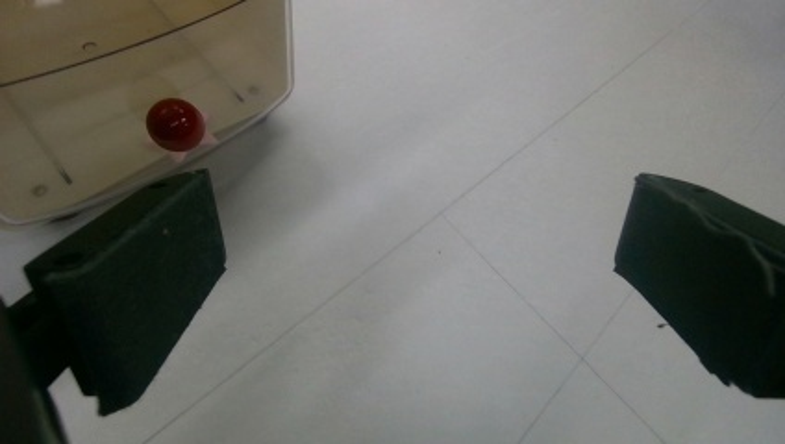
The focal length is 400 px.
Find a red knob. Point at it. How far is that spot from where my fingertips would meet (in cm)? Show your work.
Where the fingertips would meet: at (410, 204), depth ≈ 10.8 cm
Red knob: at (174, 121), depth ≈ 13.0 cm
Forward = object depth - fingertip depth = 13.0 - 10.8 = 2.2 cm
Right of the fingertips ≈ -7.5 cm
Down from the fingertips ≈ -2.8 cm
Distance = sqrt(forward^2 + right^2 + down^2) = sqrt(2.2^2 + (-7.5)^2 + (-2.8)^2) = 8.3 cm
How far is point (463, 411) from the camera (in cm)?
16.0
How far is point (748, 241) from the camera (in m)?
0.060
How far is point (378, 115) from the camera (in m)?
0.224
